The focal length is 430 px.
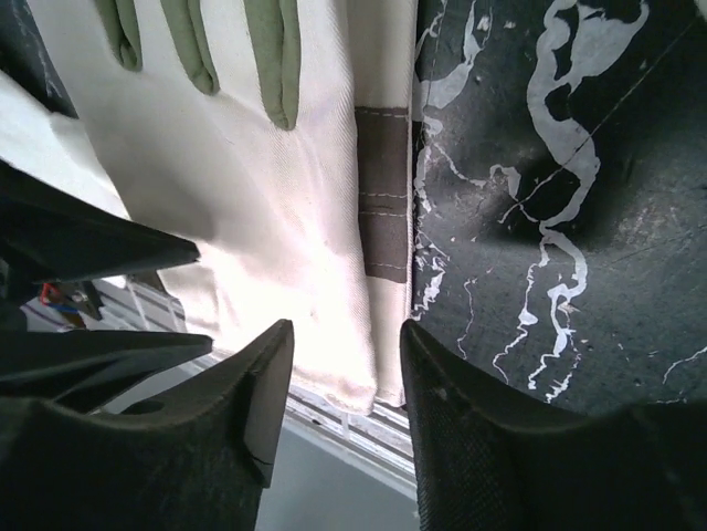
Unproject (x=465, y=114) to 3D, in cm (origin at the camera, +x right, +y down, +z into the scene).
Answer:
(3.6, -5.0, 13.8)

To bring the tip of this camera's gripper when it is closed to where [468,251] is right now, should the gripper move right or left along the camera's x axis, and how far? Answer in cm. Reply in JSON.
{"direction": "right", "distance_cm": 4.7}

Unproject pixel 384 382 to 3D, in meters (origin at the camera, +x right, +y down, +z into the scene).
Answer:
(0.017, 0.061, 0.235)

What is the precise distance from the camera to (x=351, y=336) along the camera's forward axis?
0.207 m

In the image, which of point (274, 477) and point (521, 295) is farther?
point (274, 477)

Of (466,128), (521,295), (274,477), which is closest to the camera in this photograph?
(466,128)

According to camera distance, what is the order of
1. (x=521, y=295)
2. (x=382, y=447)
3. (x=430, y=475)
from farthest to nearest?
(x=382, y=447) > (x=521, y=295) > (x=430, y=475)

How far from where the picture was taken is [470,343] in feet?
0.641

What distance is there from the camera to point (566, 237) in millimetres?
144

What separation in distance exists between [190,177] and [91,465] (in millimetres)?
170

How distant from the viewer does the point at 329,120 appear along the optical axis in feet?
0.454

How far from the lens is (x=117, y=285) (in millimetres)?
355

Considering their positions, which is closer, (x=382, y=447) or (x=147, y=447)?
(x=147, y=447)

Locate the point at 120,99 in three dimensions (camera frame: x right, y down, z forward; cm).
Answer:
(-9.5, -7.0, 17.6)

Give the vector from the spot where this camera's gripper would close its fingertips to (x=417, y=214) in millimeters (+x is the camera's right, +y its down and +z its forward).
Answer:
(27, -42, 21)

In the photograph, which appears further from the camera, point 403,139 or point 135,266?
point 135,266

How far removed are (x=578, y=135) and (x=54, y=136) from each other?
0.290 meters

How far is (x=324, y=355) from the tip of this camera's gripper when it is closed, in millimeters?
82

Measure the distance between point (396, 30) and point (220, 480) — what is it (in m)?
0.124

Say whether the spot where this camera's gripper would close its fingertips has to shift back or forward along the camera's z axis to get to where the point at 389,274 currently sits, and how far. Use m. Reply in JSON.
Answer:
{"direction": "forward", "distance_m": 0.040}

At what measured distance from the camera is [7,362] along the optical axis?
0.436ft

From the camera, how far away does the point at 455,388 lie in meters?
0.086

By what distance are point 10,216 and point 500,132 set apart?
0.585ft

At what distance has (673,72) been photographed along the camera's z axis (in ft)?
0.348

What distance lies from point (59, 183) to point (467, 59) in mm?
285

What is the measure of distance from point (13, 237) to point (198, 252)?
72mm

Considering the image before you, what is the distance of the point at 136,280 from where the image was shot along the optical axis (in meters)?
0.347
